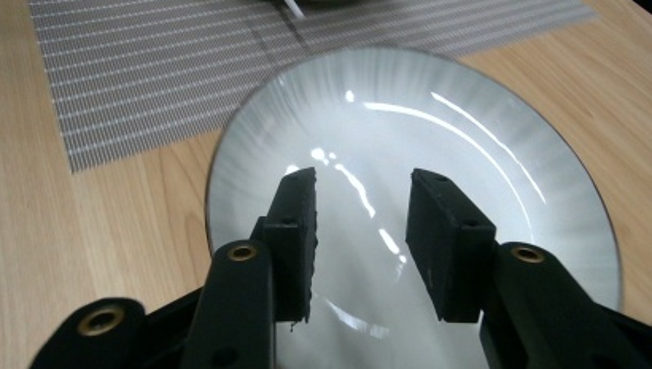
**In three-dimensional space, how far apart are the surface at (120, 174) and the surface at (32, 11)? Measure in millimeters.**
144

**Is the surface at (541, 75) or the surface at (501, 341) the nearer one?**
surface at (501, 341)

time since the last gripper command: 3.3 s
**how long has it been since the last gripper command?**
it's been 3.3 seconds since the last gripper command.

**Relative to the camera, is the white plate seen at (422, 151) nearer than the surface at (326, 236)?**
no

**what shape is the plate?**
it's round

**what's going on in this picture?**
a black two-fingered gripper is held open over a shiny, pale plate on a wooden table, with a grey woven placemat behind it.

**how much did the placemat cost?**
can't tell from the photo

